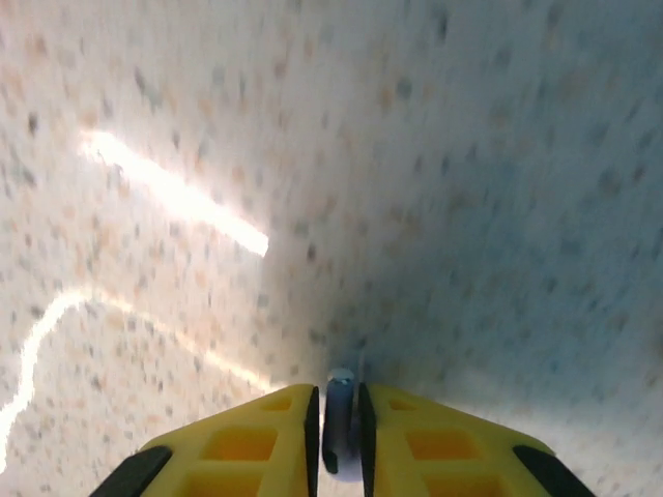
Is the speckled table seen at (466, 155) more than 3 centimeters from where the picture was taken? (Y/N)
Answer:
Y.
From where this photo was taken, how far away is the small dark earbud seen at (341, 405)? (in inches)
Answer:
Approximately 3.4 inches.
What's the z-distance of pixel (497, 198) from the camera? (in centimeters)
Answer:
Approximately 7.2 centimeters.
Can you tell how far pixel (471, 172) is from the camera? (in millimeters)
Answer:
Approximately 71 millimeters.
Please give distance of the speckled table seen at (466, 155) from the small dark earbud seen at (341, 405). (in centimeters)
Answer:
Approximately 5.5 centimeters.
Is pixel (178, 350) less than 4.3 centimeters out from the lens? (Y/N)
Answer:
N.
